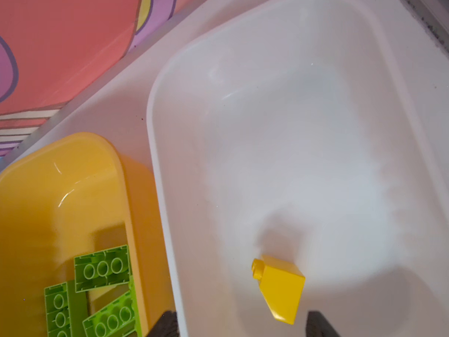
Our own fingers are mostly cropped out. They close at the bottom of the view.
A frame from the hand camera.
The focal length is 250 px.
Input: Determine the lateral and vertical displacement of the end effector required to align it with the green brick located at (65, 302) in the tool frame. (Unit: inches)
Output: 7 in left, 5 in down
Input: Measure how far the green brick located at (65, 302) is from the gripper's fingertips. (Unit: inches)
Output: about 9 in
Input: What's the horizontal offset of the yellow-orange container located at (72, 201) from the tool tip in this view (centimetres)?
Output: 18 cm left
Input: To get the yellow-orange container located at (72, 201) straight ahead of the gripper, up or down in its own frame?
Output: down
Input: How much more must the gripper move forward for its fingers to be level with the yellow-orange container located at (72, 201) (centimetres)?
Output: about 18 cm
